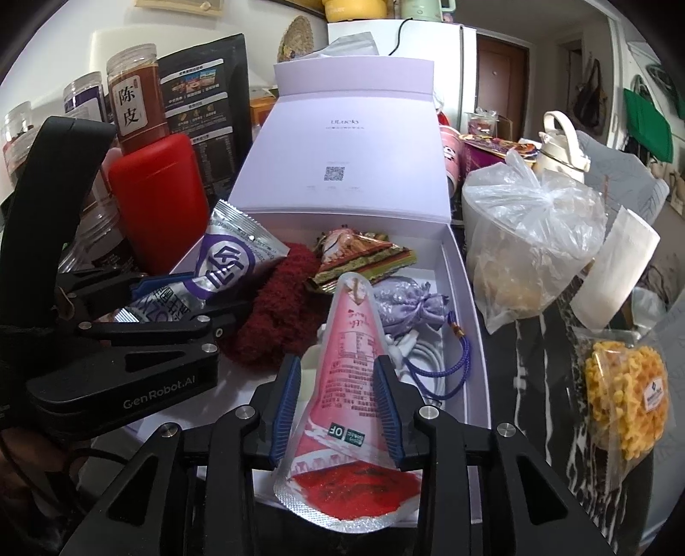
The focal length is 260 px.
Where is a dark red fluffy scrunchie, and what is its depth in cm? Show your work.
Location: (286, 317)
Opposite edges: (251, 367), (320, 264)
Apparent span = √((320 - 251)² + (367 - 264)²) = 124 px
True span ≈ 8.5 cm
Distance = focal length · true span / apparent span = 260 · 8.5 / 124 = 17.8 cm
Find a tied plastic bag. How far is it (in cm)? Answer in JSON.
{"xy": [536, 232], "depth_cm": 14.8}
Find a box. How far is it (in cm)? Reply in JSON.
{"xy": [348, 147], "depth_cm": 24.9}
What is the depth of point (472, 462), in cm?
6.0
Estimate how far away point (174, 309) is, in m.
0.136
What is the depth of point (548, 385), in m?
0.150
